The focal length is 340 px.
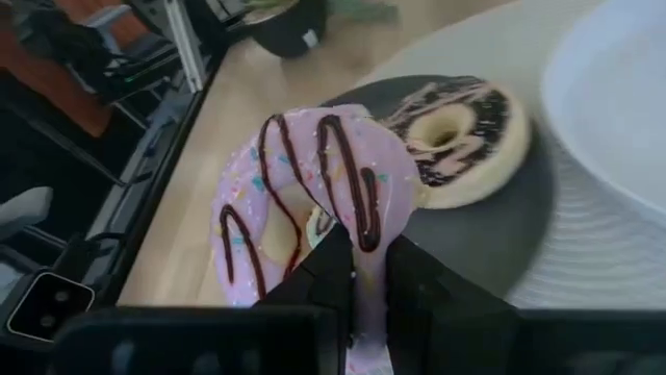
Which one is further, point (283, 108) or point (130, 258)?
point (283, 108)

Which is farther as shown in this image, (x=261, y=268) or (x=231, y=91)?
(x=231, y=91)

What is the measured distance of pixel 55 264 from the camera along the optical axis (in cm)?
25.4

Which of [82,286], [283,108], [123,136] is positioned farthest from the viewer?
[123,136]

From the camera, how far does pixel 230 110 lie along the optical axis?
1.292ft

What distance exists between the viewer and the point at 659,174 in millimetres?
152

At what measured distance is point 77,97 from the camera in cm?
208.4

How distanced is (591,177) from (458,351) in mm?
158

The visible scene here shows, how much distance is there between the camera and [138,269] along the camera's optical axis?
11.11 inches

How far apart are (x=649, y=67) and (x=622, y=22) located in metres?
0.034

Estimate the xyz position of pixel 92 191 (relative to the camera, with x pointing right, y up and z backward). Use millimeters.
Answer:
(-1562, -32, -2165)

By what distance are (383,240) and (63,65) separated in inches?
27.99

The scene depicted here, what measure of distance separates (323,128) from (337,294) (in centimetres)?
5.6

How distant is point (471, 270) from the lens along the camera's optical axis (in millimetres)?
155

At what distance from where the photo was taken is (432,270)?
7.3 centimetres

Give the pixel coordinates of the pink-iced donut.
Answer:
(302, 193)

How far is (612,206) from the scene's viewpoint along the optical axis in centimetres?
15.6

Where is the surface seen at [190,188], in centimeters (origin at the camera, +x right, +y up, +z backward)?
(-13.8, -0.2, -32.6)
